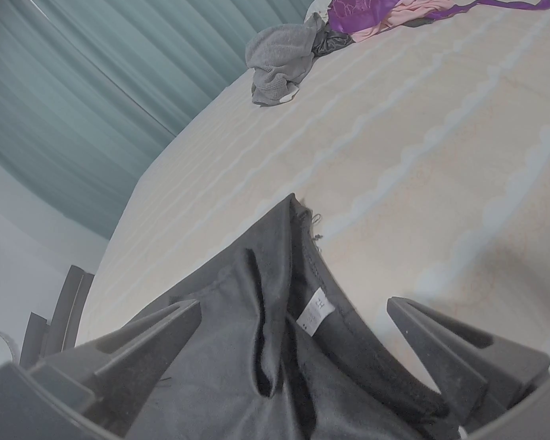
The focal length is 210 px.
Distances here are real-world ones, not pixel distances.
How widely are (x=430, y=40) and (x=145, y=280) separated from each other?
1.995ft

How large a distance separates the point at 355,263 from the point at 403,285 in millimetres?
35

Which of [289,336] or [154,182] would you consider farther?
[154,182]

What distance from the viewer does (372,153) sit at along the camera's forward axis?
0.539 ft

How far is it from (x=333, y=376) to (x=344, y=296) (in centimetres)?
4.9

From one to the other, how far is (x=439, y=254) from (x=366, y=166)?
0.312 ft

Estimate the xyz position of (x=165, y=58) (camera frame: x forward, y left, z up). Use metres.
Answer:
(1.040, 0.756, 1.050)

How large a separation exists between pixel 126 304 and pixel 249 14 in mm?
1627

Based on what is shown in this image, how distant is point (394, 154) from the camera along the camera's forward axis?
0.149 meters

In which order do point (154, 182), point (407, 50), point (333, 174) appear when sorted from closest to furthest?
point (333, 174), point (407, 50), point (154, 182)

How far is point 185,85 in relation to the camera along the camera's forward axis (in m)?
1.211

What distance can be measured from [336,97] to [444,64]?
0.480 ft

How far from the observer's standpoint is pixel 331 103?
9.70 inches

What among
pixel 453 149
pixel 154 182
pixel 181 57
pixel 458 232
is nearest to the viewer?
pixel 458 232

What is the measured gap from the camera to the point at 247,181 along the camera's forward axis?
0.897ft

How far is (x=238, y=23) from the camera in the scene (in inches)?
38.87

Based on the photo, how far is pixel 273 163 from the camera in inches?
10.15

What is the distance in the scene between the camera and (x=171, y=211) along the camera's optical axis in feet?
1.376

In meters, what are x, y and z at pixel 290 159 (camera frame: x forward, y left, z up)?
(0.238, -0.019, 0.072)

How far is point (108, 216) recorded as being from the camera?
1.924 metres

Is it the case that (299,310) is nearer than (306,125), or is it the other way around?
(299,310)

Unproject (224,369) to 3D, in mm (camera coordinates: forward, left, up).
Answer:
(134, 39, -112)

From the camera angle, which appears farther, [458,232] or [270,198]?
[270,198]
